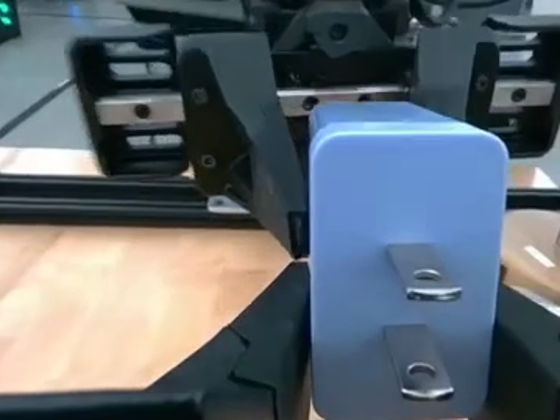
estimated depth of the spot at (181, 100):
17 cm
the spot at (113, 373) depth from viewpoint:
37 cm
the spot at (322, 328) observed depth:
8 cm
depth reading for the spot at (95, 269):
47 cm
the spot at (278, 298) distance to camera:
9 cm
